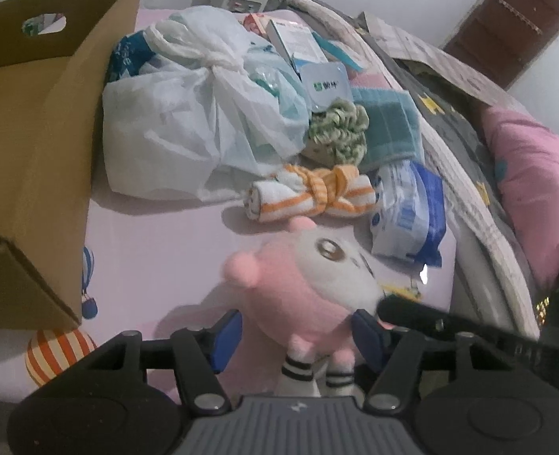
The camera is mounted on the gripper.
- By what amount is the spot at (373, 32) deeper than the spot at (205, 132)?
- The spot at (373, 32) sits 42.1cm further back.
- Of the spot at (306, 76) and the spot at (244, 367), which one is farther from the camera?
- My answer is the spot at (306, 76).
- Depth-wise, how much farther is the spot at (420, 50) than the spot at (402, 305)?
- The spot at (420, 50) is farther by 47.1cm.
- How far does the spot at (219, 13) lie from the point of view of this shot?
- The spot at (219, 13) sits about 23.8cm away.
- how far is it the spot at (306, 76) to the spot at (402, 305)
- roughly 27.8cm
